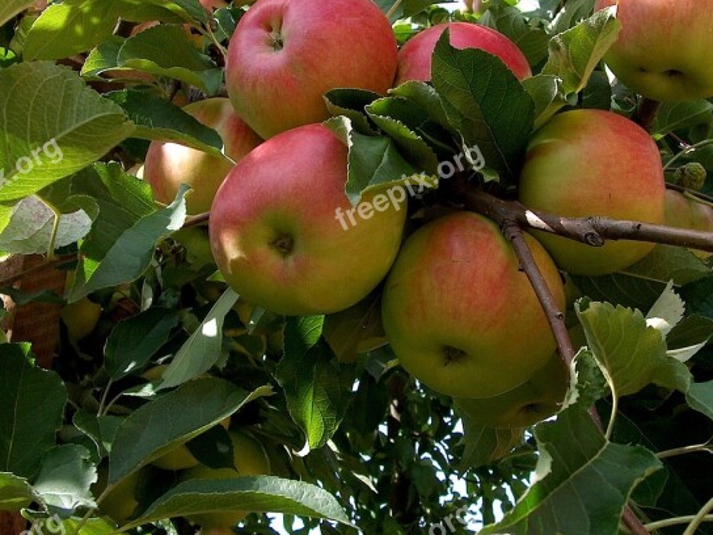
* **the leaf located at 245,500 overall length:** 8.5cm
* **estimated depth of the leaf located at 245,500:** 66.5cm
